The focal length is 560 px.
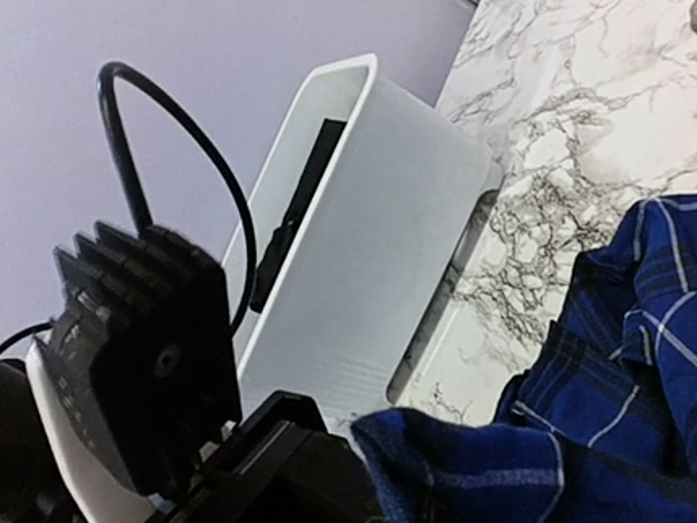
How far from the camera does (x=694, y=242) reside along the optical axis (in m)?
0.26

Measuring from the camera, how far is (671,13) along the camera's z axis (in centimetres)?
37.4

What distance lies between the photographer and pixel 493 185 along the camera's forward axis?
52.2 cm

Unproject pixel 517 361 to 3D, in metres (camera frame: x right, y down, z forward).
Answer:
(0.130, 0.078, 0.415)

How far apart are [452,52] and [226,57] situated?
12.87 inches

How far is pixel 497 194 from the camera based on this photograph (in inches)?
20.47

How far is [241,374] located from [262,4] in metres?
0.49

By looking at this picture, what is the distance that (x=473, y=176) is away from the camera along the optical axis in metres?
0.50

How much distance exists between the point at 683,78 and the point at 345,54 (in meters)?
0.48

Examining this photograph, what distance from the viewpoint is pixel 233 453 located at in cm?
15.3

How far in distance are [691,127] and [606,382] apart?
0.19m

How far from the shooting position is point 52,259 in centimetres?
63.2

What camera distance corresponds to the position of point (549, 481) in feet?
0.34

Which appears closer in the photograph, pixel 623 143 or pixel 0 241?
pixel 623 143

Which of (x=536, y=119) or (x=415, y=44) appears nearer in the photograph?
(x=536, y=119)

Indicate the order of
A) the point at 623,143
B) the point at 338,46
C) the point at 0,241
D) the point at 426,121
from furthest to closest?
the point at 338,46
the point at 0,241
the point at 426,121
the point at 623,143

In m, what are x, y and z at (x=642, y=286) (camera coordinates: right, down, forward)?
(0.153, 0.014, 0.265)

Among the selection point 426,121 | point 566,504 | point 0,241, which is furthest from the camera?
point 0,241

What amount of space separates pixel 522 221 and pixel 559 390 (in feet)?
0.62

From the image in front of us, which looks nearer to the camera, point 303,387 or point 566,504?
point 566,504

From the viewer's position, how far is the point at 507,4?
2.089 feet

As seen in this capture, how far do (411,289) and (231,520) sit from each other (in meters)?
0.39

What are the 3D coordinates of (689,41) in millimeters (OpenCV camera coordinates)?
(259, -169, 350)
